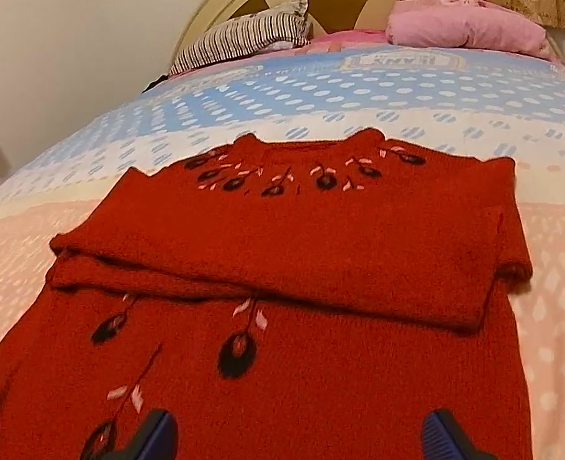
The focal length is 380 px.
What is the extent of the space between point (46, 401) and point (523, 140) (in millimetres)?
490

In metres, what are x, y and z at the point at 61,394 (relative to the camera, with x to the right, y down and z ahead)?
(-0.127, 0.085, 0.175)

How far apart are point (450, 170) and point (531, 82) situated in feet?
1.711

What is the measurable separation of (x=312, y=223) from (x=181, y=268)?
9.5 centimetres

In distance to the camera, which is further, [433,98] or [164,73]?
[164,73]

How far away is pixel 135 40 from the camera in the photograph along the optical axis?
1882 mm

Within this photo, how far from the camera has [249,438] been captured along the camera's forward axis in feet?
0.447

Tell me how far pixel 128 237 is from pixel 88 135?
2.618ft

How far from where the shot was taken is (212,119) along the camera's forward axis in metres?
0.631

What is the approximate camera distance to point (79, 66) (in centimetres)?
181.1

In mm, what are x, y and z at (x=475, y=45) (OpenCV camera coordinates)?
(569, -603, 982)

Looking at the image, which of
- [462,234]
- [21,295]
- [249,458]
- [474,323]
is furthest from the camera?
[21,295]

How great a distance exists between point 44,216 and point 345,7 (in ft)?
4.928

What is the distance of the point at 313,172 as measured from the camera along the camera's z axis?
0.354 m

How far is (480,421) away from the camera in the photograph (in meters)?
0.118

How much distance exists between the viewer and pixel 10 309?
11.43 inches

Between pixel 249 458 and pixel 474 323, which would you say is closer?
pixel 249 458

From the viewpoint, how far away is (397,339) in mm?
164

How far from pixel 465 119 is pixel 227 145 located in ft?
0.962

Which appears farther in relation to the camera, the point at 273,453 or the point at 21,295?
the point at 21,295

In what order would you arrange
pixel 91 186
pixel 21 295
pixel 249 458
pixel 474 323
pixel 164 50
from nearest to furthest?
1. pixel 249 458
2. pixel 474 323
3. pixel 21 295
4. pixel 91 186
5. pixel 164 50

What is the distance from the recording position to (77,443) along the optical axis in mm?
146

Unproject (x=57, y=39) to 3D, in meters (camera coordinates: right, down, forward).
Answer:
(-1.200, -1.113, 1.645)
